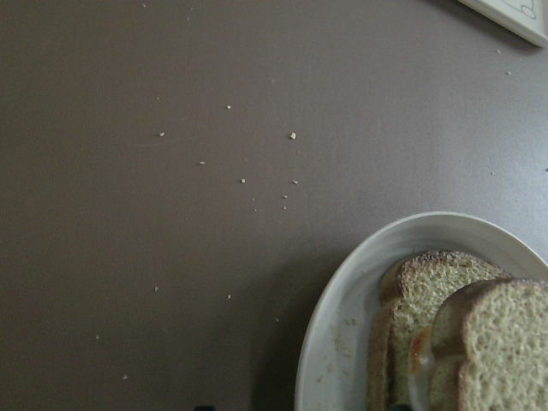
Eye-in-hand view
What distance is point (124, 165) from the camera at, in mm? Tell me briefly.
It's roughly 199 mm from the lens.
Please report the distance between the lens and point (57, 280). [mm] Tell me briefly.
Somewhere near 176 mm.
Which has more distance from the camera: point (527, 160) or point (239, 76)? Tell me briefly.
That's point (527, 160).
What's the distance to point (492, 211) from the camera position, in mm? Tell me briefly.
That's 285 mm.
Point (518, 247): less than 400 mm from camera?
yes
